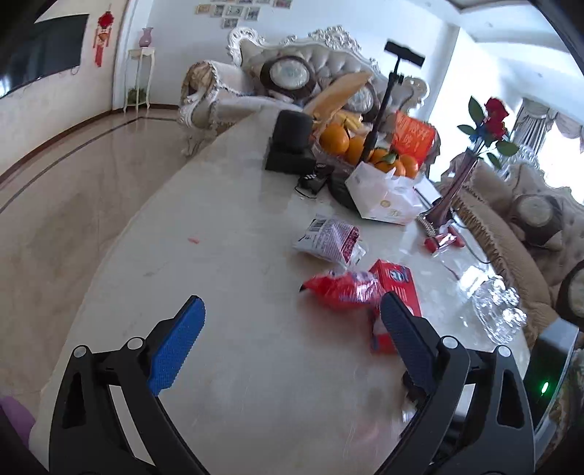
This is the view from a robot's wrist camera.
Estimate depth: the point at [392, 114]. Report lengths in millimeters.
1434 millimeters.

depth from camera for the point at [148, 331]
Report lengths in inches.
6.0 inches.

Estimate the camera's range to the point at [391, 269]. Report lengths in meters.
It's 0.242 meters away.

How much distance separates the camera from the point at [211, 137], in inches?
Around 49.8 inches.

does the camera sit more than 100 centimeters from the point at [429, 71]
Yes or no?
yes

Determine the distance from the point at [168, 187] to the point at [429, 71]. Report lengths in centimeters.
Roughly 294.1 centimeters in a straight line.

